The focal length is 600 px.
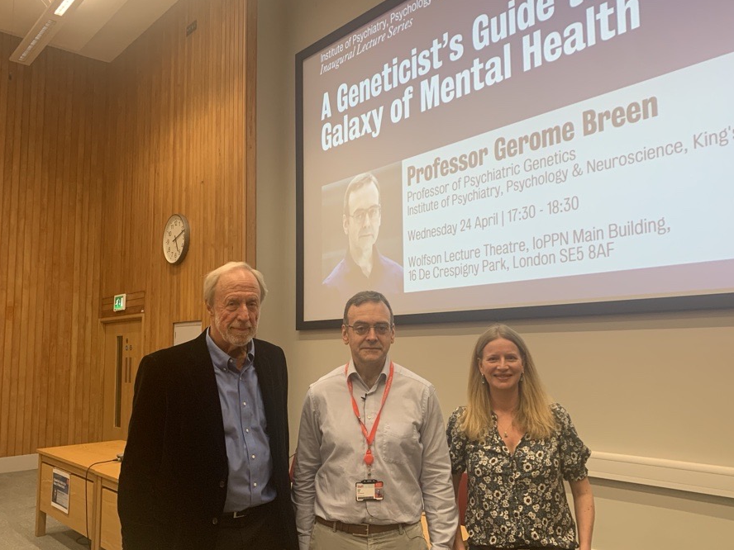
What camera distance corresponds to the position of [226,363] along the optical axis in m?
1.75

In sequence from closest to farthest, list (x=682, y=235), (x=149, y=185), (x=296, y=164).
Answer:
1. (x=682, y=235)
2. (x=296, y=164)
3. (x=149, y=185)

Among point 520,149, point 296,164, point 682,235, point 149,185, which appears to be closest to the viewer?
point 682,235

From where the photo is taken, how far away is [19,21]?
7055 millimetres

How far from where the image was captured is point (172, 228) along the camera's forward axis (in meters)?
6.39

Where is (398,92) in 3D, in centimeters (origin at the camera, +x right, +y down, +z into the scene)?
(24, -139, 454)

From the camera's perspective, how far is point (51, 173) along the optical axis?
7.50 m

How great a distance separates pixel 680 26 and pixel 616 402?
199 centimetres

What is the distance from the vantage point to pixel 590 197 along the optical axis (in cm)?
328

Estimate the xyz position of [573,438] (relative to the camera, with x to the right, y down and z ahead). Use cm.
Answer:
(59, 47, 169)

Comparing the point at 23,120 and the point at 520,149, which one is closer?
the point at 520,149

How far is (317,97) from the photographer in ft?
17.6

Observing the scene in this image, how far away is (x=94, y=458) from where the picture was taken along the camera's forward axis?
13.5ft

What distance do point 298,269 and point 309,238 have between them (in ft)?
0.99

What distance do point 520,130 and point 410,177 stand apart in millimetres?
961

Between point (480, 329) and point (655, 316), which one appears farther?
point (480, 329)

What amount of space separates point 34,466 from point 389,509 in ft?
22.5

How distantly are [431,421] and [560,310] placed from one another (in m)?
1.93

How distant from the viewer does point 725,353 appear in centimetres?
283

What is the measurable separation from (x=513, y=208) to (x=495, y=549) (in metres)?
2.41

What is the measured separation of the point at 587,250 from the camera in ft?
10.7

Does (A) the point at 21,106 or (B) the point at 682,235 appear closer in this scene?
(B) the point at 682,235

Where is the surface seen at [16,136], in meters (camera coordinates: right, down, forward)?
(-4.20, -1.66, 7.25)
